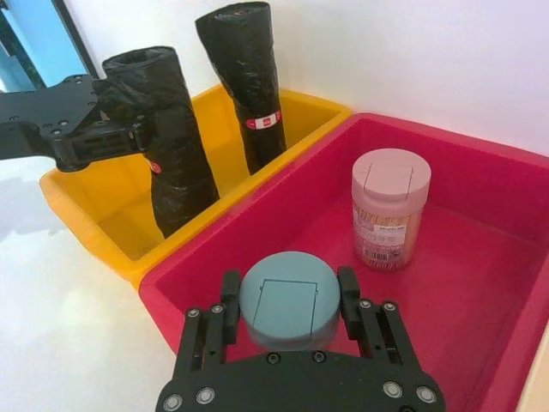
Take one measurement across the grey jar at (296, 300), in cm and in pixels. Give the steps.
Actual size ≈ 4.5 cm
Opposite edges: (239, 300), (340, 300)
Apparent size = 340 - 239 = 101 px
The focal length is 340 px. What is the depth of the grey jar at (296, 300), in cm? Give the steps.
Depth = focal length * actual size / apparent size = 340 * 4.5 / 101 = 15.1 cm
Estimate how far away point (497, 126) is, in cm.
24.2
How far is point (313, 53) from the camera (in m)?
0.318
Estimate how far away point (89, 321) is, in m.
0.268
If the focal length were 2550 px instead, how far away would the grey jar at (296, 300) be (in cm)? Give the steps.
Depth = focal length * actual size / apparent size = 2550 * 4.5 / 101 = 113.6 cm
